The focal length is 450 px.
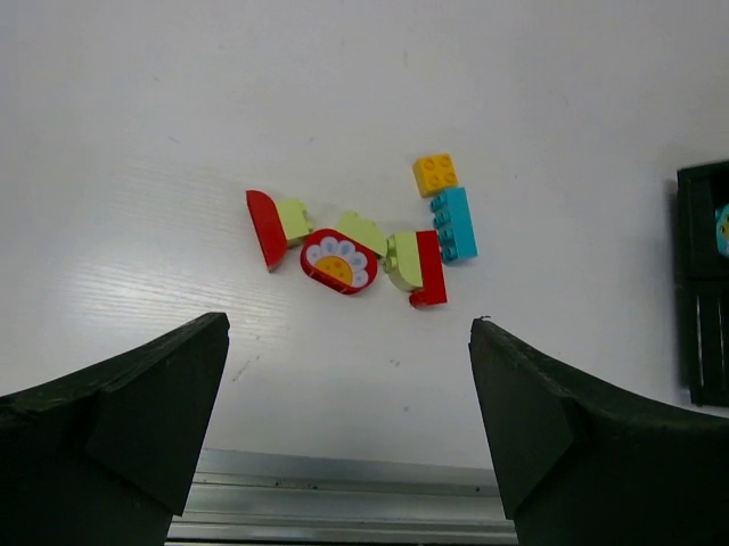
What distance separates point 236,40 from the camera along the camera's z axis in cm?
40.1

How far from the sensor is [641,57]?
51.1 cm

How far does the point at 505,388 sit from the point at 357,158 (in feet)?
1.085

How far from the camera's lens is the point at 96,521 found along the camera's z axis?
8.0 centimetres

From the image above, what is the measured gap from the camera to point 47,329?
1.085 ft

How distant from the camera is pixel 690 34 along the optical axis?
535 millimetres

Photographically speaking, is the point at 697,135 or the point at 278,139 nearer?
the point at 278,139

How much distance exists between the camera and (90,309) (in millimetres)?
339

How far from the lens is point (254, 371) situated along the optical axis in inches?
14.17

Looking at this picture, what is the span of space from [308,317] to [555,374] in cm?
29.6

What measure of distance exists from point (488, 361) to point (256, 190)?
0.303 m

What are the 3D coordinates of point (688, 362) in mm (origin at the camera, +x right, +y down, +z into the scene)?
(317, 83, 433)

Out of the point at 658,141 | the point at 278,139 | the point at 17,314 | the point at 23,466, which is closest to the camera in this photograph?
the point at 23,466

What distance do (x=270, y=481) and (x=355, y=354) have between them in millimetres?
121

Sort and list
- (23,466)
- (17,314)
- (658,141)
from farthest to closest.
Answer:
(658,141) → (17,314) → (23,466)

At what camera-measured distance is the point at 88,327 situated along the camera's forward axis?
1.106 feet

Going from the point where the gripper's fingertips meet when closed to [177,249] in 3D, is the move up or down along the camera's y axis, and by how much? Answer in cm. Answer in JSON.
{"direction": "up", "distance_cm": 3.9}

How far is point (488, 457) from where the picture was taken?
1.291 ft

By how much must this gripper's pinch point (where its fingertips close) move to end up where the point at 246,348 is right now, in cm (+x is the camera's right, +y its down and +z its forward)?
(-8.9, 4.1, 21.2)

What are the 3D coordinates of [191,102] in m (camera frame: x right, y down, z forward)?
(-0.149, -0.150, 0.382)

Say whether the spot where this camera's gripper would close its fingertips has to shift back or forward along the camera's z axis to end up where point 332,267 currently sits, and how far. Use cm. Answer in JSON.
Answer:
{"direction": "forward", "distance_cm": 20.6}

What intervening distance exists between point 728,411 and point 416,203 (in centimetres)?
38.9

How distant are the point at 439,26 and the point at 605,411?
475mm

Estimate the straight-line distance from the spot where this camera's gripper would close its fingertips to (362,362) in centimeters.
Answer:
23.8

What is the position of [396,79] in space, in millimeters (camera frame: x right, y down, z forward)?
(31, -192, 432)

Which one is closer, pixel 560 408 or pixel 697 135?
pixel 560 408
